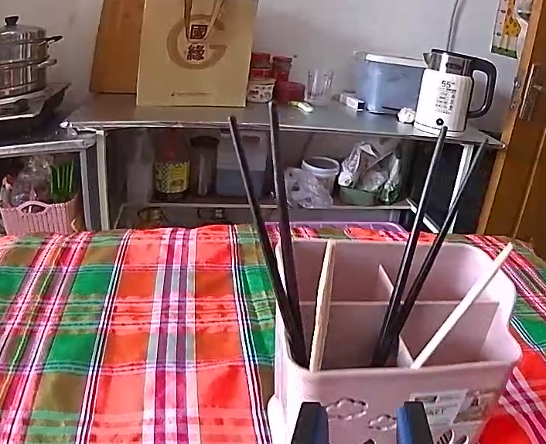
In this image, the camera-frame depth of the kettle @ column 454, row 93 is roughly 1.2 meters.
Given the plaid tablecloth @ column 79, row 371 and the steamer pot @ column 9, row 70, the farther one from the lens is the steamer pot.
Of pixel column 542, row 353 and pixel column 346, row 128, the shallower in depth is pixel column 542, row 353.
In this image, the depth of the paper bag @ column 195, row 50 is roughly 1.2 meters.
